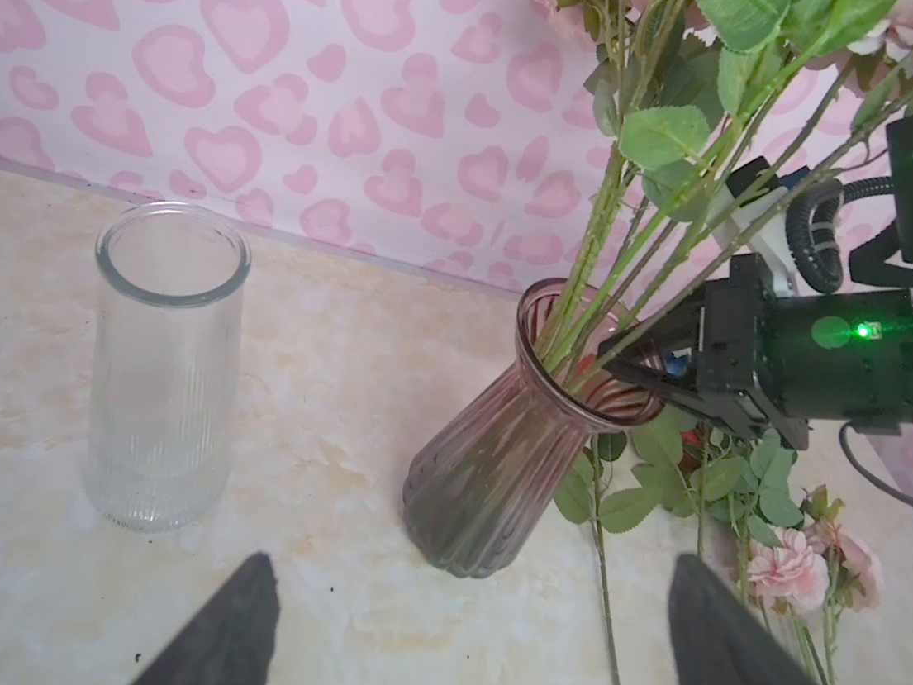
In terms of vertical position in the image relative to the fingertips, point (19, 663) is further down.
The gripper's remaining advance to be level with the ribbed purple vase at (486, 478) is 20.8 cm.
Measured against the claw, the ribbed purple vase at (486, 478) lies right.
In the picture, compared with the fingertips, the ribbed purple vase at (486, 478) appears higher.
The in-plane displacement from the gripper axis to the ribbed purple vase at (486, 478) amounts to 1.5 cm to the right and 19.2 cm down.
